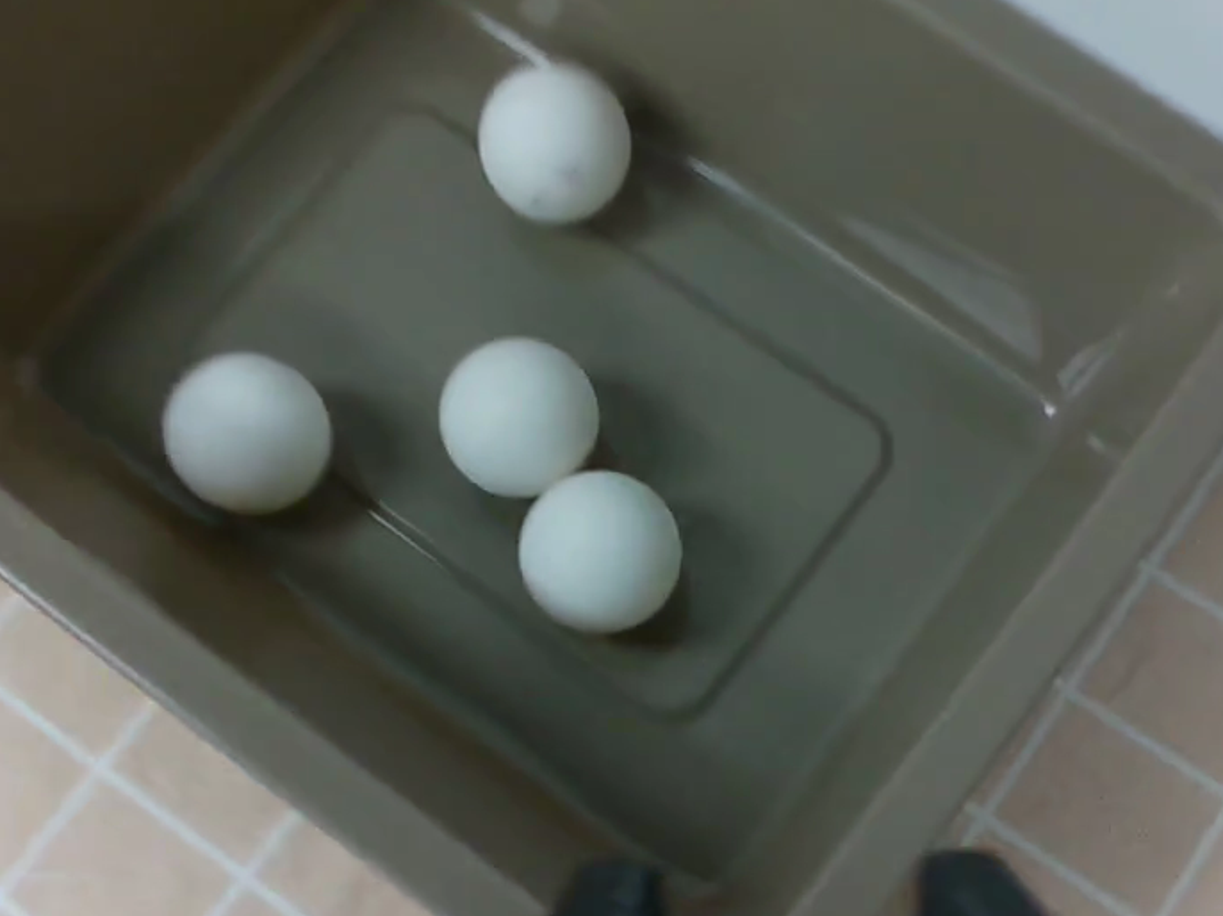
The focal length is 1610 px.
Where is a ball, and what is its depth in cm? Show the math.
Pixel: (245, 416)
Endpoints: (169, 395), (324, 473)
Size in the image = sqrt((324 - 169)^2 + (473 - 395)^2) = 174 px
Actual size ≈ 4.1 cm
Depth = focal length * actual size / size in the image = 1610 * 4.1 / 174 = 37.9 cm
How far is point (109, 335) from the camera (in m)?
0.438
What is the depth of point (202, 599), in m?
0.362
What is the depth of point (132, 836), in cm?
40.4
